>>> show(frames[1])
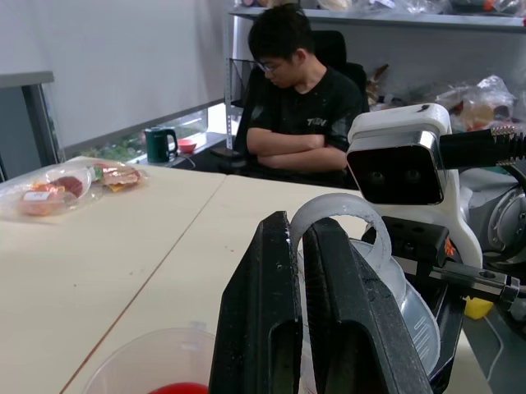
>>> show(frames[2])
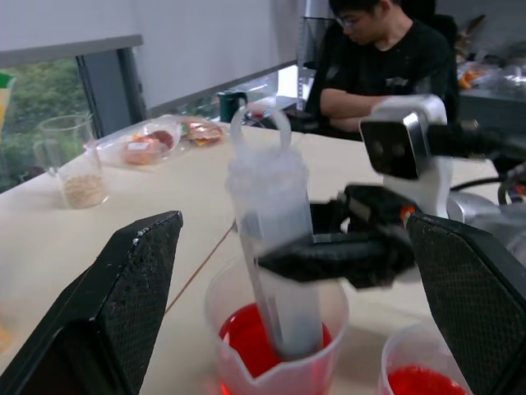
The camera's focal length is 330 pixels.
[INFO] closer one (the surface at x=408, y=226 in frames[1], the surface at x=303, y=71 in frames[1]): The surface at x=408, y=226 in frames[1]
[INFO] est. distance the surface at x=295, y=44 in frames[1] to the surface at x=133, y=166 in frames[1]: 0.656 m
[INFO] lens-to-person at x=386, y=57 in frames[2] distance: 1.089 m
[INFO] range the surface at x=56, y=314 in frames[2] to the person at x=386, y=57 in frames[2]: 1.234 m
